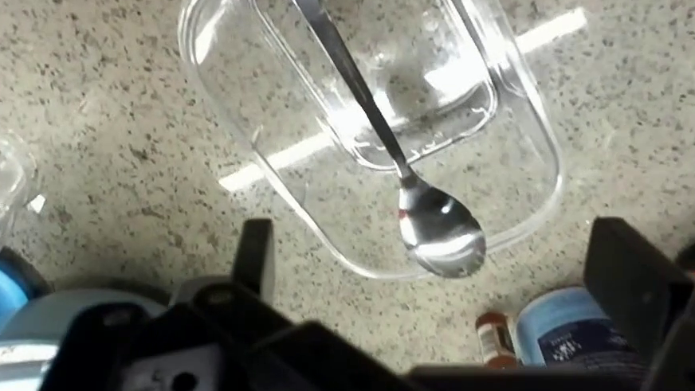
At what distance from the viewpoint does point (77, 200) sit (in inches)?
15.53

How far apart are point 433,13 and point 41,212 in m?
0.294

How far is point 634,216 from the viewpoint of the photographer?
1.322 ft

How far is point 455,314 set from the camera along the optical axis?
461mm

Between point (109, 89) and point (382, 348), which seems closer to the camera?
point (109, 89)

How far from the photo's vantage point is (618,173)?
0.382m

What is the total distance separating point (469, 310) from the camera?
0.459 meters

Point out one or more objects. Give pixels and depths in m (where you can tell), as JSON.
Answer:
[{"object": "metal spoon", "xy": [353, 73], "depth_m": 0.306}, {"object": "clear plastic container", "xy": [557, 177]}]

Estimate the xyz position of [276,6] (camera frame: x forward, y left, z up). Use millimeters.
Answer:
(317, 39, 104)

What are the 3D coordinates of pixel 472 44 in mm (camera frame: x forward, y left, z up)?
(330, -70, 85)

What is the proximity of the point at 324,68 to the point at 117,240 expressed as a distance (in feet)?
0.660

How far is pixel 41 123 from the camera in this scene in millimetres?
358

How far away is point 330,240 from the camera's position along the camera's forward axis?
416mm

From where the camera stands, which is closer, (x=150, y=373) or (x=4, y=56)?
(x=150, y=373)

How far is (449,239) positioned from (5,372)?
0.839ft

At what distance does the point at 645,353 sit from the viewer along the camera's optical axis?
13.7 centimetres

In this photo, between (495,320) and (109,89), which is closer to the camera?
(109,89)

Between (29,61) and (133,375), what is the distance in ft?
0.992
